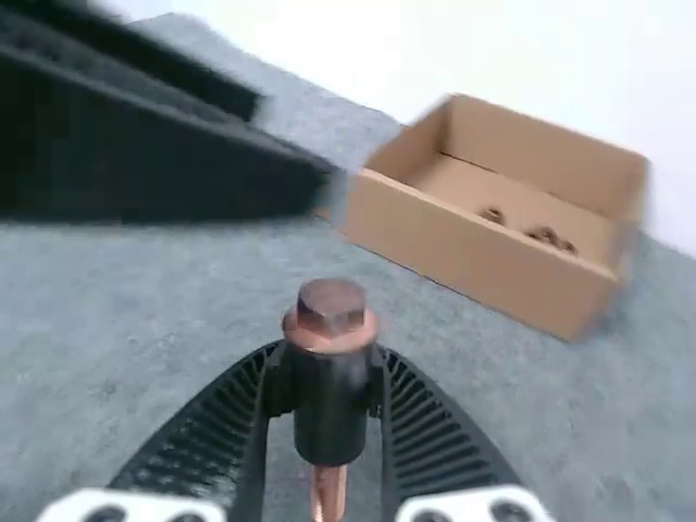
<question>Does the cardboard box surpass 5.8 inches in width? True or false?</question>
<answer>true</answer>
